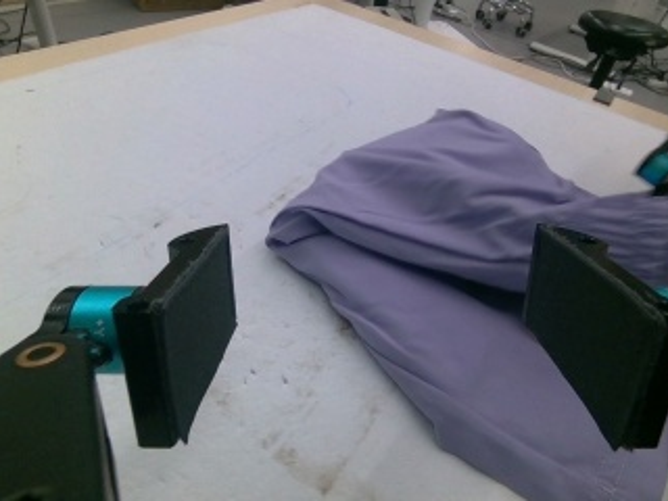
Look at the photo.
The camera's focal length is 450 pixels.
**Estimate the true distance between the garment at (439, 209) and the surface at (516, 40). Use millimetres. Number only.**
2973

**Is the garment at (439, 209) or is the surface at (372, 32) the farther one from the camera?**
surface at (372, 32)

**how much farther is the surface at (474, 51) compared to the surface at (78, 447)
Use millimetres. Number only.**
521

